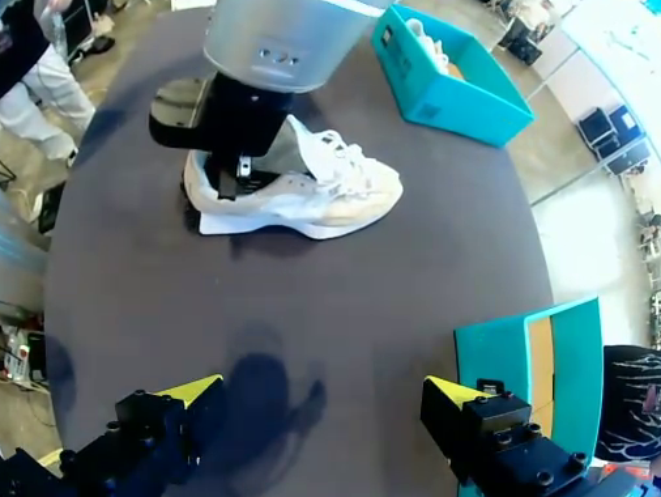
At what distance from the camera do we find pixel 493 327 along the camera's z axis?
307 mm

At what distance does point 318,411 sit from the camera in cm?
30.3

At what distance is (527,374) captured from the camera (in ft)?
0.78

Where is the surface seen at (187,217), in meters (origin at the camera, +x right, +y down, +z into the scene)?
(-0.197, -0.047, 0.344)

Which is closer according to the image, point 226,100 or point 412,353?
point 226,100

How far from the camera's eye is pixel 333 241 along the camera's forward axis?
38.2 cm

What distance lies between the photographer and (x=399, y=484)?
28.5 centimetres

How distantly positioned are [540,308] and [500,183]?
0.29 meters

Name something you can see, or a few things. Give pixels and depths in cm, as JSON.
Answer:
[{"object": "shoe", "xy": [328, 191], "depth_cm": 30.7}]

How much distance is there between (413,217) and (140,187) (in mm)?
432

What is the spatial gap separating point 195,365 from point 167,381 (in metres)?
0.04

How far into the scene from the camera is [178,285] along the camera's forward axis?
0.31 meters

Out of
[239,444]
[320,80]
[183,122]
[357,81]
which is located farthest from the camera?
[357,81]

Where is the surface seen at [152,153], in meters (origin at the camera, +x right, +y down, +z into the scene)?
(-0.286, -0.164, 0.361)

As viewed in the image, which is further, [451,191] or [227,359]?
[451,191]

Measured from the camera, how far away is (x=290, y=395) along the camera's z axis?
0.30 metres

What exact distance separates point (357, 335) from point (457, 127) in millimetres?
488

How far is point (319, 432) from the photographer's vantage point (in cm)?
29.3
